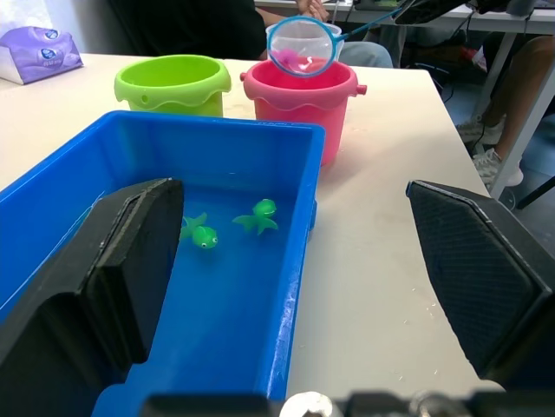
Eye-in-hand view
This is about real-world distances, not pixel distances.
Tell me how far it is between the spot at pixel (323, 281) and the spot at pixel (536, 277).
19.5 centimetres
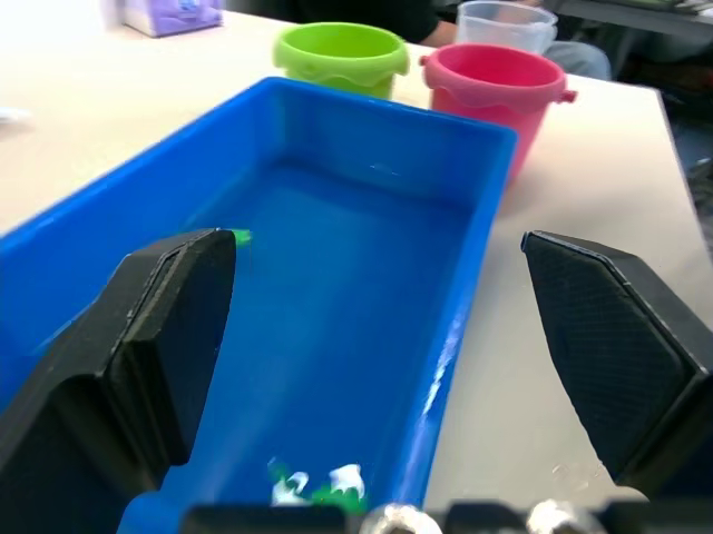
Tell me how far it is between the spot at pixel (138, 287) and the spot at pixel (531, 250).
7.8 centimetres
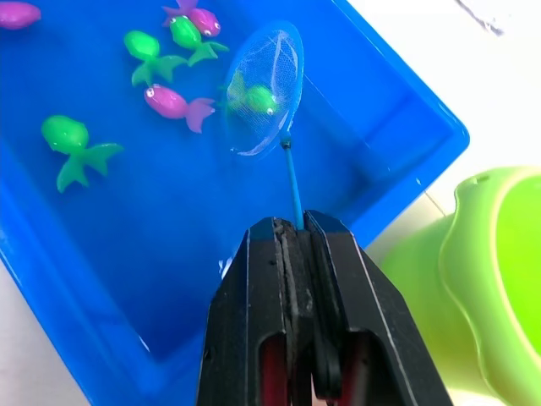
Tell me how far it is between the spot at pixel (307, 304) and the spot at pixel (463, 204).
10.6 centimetres
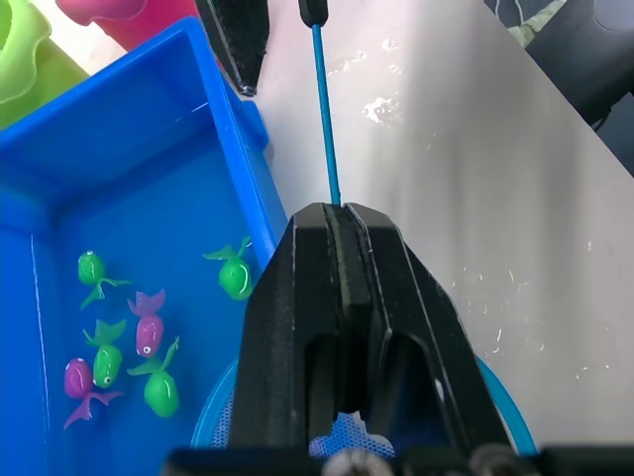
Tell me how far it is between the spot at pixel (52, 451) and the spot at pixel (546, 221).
30.9 centimetres
